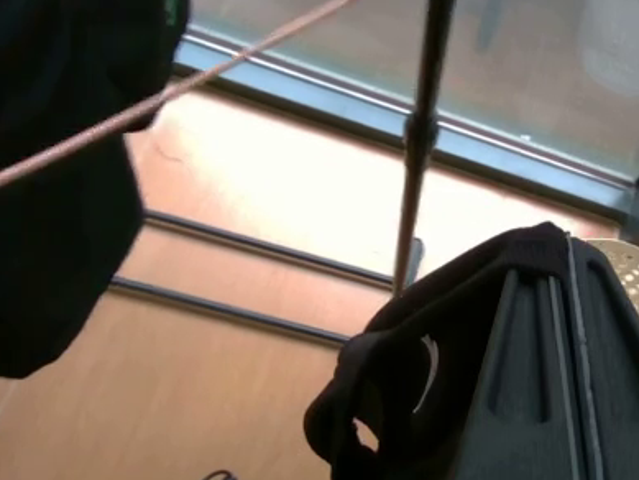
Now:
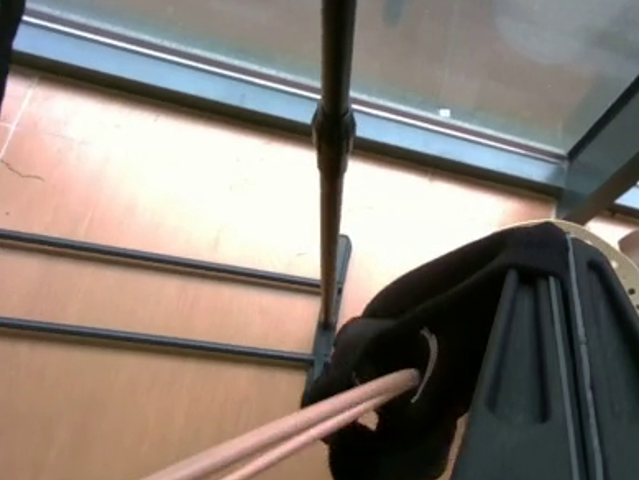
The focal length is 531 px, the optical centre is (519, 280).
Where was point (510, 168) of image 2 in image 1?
[578, 191]
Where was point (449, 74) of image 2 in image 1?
[530, 99]
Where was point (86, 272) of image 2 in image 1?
[198, 249]
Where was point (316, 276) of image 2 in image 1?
[389, 273]
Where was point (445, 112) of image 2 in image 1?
[526, 137]
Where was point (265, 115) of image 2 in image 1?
[362, 126]
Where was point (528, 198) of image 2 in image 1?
[593, 220]
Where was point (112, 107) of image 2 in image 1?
[237, 111]
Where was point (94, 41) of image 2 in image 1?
[231, 56]
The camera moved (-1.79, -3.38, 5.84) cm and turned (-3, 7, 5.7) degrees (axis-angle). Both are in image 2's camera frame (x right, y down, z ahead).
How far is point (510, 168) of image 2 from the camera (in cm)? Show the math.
Same point in image 1: (578, 191)
Lens distortion: small
Without the rotation = (578, 191) rotated by (3, -7, -5.7) degrees = (503, 160)
Disparity in y = 160 - 168 = -8 px, too small to triangulate
Estimated depth ≈ 131.9 cm
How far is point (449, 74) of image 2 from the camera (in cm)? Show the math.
Same point in image 1: (530, 99)
Lens distortion: small
Without the rotation = (530, 99) rotated by (3, -7, -5.7) degrees = (445, 69)
Disparity in y = 69 - 74 = -5 px, too small to triangulate
Estimated depth ≈ 115.1 cm
